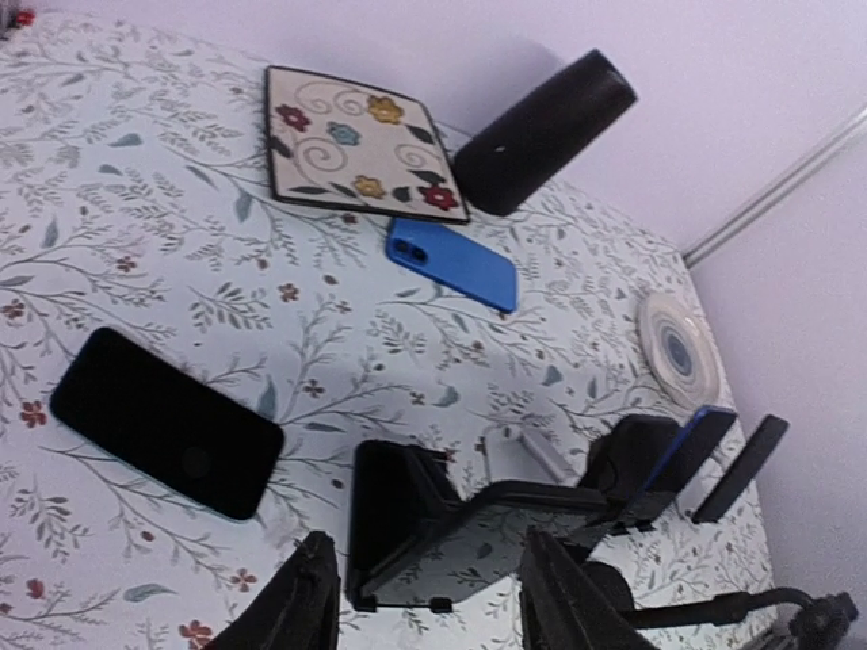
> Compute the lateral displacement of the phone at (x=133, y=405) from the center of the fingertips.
Left by 18.0 cm.
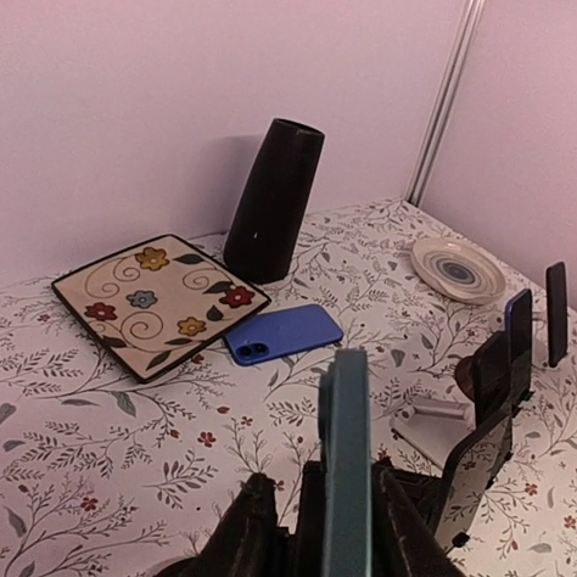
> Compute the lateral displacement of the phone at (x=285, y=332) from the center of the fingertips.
Left by 4.5 cm.
